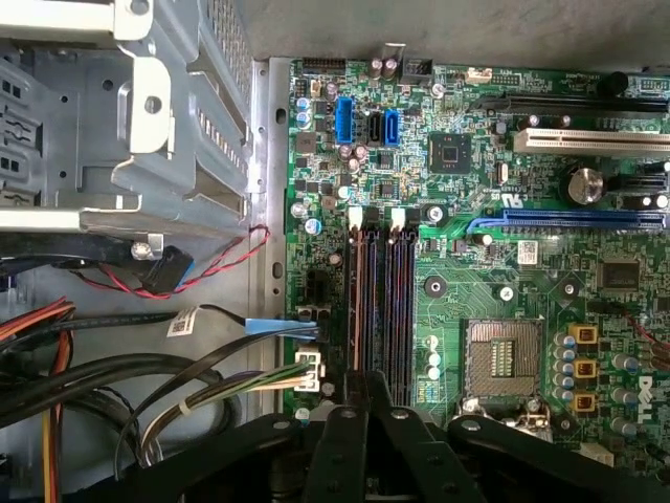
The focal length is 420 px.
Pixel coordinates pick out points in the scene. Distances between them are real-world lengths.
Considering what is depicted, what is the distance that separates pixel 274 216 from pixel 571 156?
0.17 metres

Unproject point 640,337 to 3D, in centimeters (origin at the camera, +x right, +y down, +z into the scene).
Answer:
(17.2, 4.6, 23.1)

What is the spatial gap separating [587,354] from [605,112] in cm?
13.2

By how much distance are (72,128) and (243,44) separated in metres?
0.11

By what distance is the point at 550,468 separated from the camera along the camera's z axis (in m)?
0.09

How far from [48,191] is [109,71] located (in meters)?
0.07

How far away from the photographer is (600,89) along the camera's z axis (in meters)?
0.23

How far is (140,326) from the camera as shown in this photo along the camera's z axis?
226 millimetres

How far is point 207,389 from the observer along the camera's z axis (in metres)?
0.17

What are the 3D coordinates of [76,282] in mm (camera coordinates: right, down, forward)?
(-142, 15, 225)

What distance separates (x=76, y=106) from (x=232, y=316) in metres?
0.14

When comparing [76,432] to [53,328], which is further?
[76,432]

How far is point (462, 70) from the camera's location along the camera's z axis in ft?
0.73

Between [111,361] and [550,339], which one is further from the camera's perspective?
[550,339]

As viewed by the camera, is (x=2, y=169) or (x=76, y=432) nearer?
(x=2, y=169)

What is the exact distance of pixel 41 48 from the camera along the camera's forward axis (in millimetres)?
221

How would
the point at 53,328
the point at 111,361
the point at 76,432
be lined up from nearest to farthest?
the point at 111,361, the point at 53,328, the point at 76,432

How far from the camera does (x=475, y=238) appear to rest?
22.1 centimetres

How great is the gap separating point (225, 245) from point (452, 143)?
13.5 cm

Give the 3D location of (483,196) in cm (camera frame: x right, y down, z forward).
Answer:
(8.0, -3.2, 22.4)

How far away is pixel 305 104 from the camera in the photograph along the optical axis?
0.688 ft

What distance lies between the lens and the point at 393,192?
220 millimetres

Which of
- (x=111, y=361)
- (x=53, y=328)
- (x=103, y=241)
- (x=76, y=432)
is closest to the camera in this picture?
(x=103, y=241)
